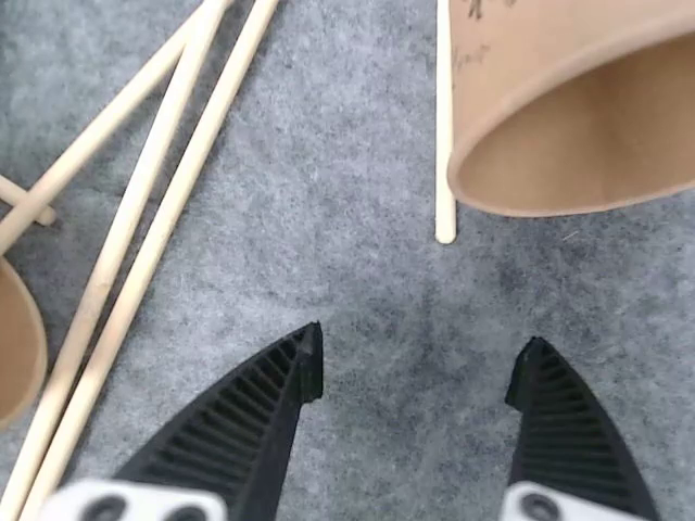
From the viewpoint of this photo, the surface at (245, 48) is 14 cm away.
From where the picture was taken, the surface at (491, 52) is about 9 cm away.
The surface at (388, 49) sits 15 cm from the camera.
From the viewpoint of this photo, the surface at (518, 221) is 14 cm away.
